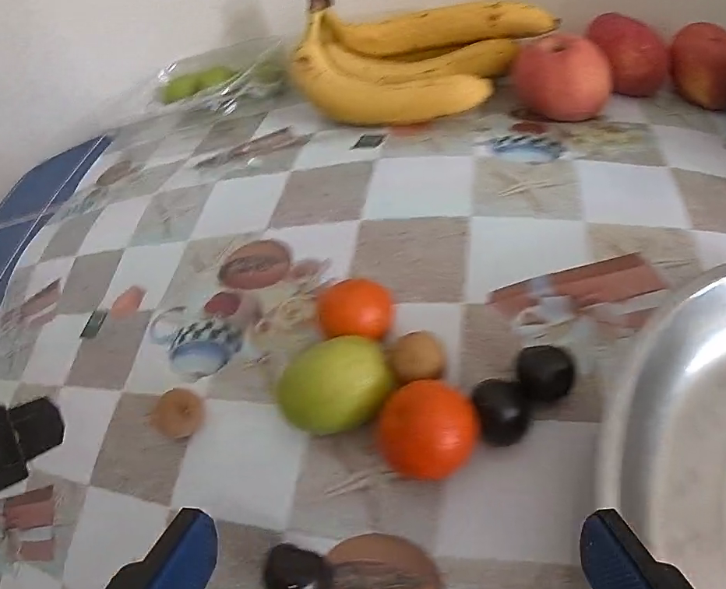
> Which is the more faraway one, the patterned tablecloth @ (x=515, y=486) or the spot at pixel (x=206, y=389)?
spot at pixel (x=206, y=389)
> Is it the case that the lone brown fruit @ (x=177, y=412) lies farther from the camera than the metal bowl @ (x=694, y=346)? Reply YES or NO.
YES
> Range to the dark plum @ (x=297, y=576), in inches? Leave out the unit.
6.0
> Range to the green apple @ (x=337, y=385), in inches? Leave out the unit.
7.3
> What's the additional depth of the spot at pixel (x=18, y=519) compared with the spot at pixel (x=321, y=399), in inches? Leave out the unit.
1.5
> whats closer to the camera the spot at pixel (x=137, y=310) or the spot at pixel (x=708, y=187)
spot at pixel (x=708, y=187)
